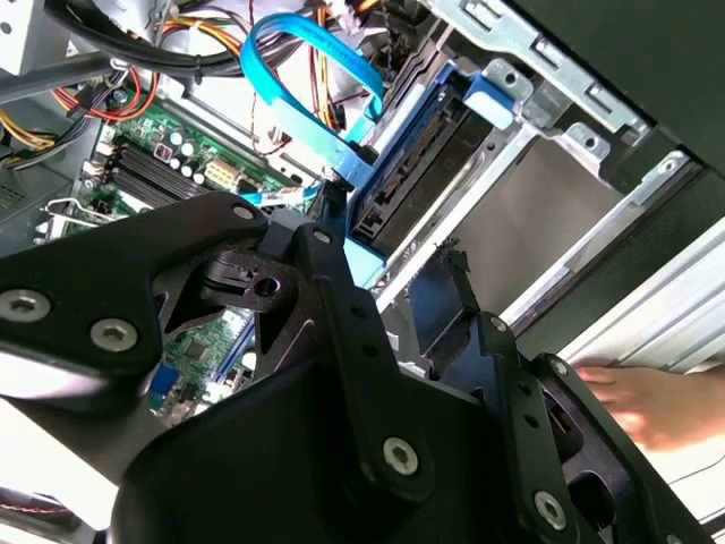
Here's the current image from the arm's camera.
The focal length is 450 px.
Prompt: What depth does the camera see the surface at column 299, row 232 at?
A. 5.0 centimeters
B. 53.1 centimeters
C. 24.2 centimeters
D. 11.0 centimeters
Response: D

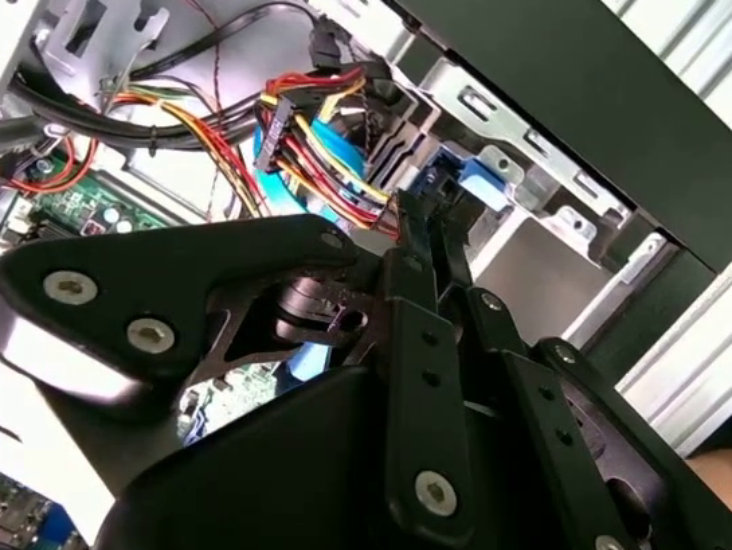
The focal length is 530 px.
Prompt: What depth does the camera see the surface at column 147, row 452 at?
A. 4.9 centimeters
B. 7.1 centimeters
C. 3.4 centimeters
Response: B

